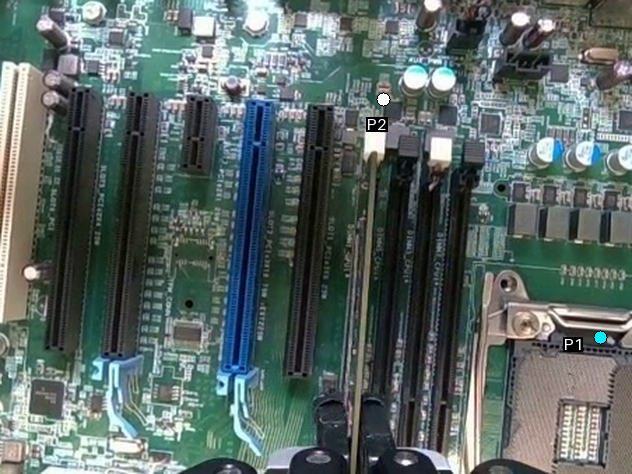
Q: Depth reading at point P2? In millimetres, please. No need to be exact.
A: 193 mm
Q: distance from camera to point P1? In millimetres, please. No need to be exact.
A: 183 mm
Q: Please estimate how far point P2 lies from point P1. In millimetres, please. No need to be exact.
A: 108 mm
